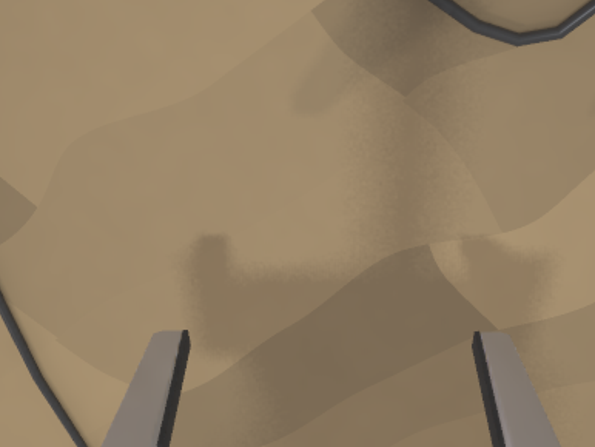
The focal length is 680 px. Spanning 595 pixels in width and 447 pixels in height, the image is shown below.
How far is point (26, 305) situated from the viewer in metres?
0.222

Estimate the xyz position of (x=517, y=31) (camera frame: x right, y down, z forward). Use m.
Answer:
(0.052, -0.045, 0.157)

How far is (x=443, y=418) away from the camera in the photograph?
0.821 ft

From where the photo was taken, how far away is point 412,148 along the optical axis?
7.04 inches

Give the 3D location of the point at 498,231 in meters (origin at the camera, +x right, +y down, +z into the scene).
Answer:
(0.058, 0.002, 0.195)

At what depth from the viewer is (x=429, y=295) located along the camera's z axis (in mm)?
212

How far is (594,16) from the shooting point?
0.505 feet

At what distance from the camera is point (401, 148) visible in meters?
0.179

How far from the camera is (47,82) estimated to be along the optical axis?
0.563 ft

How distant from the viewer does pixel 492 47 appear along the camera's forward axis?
160 millimetres

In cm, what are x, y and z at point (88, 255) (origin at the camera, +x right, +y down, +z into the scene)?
(-6.3, 0.9, 20.7)

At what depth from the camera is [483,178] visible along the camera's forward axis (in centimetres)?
18.4
